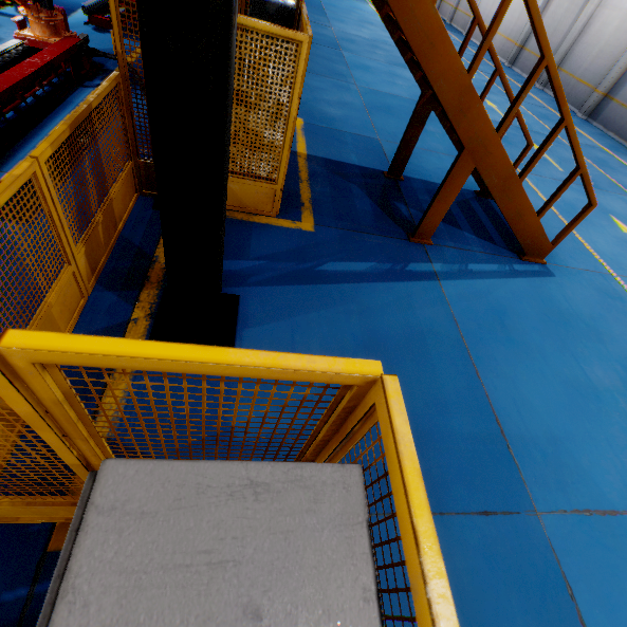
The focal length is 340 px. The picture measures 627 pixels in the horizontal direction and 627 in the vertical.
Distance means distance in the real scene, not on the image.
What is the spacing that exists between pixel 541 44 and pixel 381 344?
147 inches

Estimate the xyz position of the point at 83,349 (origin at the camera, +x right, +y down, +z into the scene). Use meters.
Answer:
(-0.56, 0.09, 0.81)

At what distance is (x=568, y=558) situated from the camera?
3.02 metres

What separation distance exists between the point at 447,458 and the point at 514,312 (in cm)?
285

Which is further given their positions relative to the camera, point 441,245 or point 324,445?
point 441,245

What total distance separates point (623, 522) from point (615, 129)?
17.8 metres

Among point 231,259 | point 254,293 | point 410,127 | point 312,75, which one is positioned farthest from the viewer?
point 312,75

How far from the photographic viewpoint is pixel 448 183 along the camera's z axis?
16.4 ft

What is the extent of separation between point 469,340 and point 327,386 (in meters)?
3.98

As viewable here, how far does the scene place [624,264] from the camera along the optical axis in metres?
7.09

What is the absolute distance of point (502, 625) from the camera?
8.45 feet

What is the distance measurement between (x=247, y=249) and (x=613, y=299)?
6.37 metres

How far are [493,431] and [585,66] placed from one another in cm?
2111

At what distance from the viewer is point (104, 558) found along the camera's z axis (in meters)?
0.62

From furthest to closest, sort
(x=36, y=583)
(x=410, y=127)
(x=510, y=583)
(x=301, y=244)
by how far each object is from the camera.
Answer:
(x=410, y=127) → (x=301, y=244) → (x=510, y=583) → (x=36, y=583)

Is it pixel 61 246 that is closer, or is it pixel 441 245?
pixel 61 246

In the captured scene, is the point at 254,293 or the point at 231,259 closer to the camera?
the point at 254,293

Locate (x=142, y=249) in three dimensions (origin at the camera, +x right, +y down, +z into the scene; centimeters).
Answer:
(-212, -79, 412)

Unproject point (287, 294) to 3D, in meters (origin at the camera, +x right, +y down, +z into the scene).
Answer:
(-0.34, -0.24, 4.23)

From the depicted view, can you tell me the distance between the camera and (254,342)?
3.66m

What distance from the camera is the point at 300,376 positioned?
947 millimetres

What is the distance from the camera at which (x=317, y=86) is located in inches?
389

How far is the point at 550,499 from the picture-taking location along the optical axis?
3.33 m
